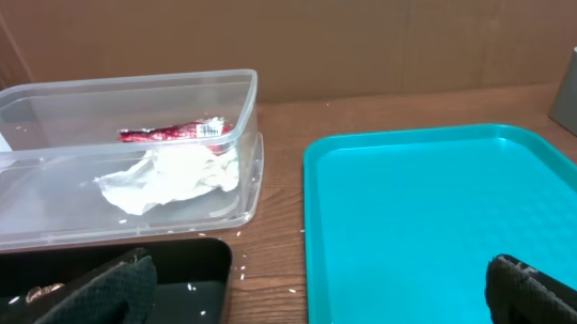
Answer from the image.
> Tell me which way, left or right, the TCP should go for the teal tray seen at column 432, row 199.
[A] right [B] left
A
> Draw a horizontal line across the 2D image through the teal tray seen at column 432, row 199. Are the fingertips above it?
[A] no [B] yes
A
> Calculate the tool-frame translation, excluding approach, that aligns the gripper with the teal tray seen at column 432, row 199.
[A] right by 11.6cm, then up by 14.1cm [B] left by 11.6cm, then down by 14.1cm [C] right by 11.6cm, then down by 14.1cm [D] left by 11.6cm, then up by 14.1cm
C
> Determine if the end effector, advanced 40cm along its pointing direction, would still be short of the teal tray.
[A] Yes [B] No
B
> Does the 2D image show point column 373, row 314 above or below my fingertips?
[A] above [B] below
B
